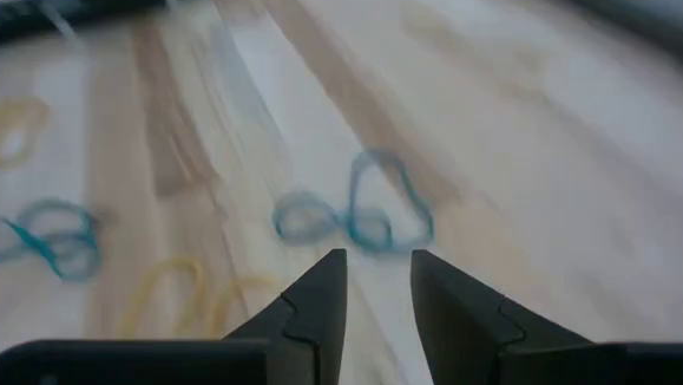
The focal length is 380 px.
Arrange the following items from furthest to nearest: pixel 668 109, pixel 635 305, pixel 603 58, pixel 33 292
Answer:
pixel 603 58 → pixel 668 109 → pixel 33 292 → pixel 635 305

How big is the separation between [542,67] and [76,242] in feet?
1.095

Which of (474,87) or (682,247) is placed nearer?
(682,247)

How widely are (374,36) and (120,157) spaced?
0.224 m

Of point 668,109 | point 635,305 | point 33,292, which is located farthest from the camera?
point 668,109

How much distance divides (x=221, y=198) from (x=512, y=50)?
9.76 inches

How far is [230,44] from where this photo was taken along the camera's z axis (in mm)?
348

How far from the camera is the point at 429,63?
0.984ft

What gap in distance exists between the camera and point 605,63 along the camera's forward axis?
0.914ft

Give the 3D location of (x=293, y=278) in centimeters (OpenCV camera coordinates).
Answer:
(-2.5, 4.4, 19.4)

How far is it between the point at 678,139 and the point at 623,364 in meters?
0.263

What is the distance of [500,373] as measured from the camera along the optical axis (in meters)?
0.057

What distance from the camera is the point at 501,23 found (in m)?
0.326

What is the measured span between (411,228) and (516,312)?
0.138 metres

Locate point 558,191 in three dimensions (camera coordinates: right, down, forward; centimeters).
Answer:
(12.1, 0.0, 21.1)

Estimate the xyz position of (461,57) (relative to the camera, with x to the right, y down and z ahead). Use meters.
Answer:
(0.095, -0.106, 0.300)

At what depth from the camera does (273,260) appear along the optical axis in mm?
202

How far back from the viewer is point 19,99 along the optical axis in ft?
1.059

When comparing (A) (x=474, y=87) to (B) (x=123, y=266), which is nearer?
(B) (x=123, y=266)

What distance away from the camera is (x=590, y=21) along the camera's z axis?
0.313 m

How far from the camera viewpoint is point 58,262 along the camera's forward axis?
21.4 cm

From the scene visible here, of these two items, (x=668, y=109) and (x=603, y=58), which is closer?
(x=668, y=109)

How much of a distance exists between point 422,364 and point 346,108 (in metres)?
0.178
